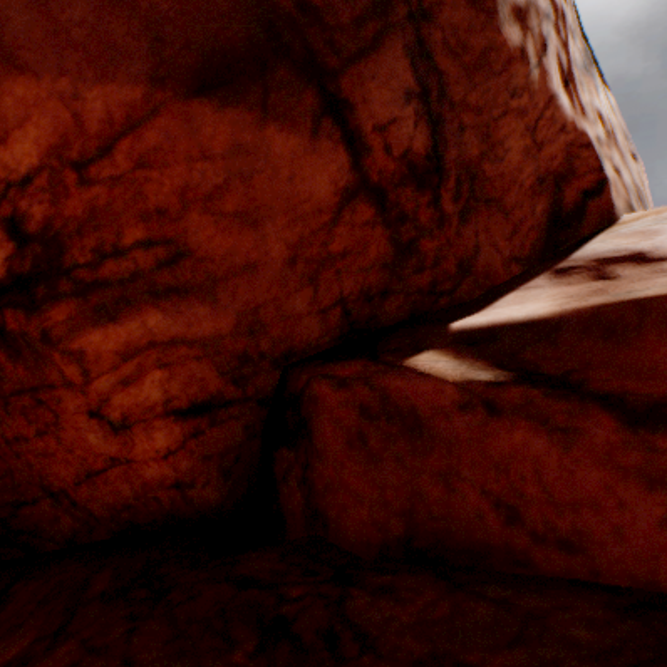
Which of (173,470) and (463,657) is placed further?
(173,470)

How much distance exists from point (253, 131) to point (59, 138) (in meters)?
1.63

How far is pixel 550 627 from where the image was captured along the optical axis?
10.8ft

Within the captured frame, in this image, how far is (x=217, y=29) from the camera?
4732 mm

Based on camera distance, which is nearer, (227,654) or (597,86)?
(227,654)

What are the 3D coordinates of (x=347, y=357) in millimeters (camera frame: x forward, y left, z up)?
(5411, -119, -260)

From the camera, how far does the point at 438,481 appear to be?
14.1 ft

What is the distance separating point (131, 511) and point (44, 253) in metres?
3.00

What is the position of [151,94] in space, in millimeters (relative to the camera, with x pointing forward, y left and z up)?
(4564, 1561, 2012)

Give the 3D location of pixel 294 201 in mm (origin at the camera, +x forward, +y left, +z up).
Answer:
(5195, 400, 1237)

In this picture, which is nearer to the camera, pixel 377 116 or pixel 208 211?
pixel 208 211

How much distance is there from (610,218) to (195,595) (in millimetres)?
6743

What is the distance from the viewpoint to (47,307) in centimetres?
469

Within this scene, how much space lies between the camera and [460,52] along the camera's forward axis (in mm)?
5792

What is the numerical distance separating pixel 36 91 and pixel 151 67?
3.17ft

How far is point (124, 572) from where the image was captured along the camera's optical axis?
469 cm

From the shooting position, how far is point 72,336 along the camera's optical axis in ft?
15.7

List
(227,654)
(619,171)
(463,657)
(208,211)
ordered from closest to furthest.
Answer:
(463,657) < (227,654) < (208,211) < (619,171)

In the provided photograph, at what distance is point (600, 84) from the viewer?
8864 mm

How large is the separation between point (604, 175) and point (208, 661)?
732 centimetres

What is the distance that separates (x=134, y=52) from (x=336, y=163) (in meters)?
1.99

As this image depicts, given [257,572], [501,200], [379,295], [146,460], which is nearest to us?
[257,572]

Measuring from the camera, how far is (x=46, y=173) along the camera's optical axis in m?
4.35
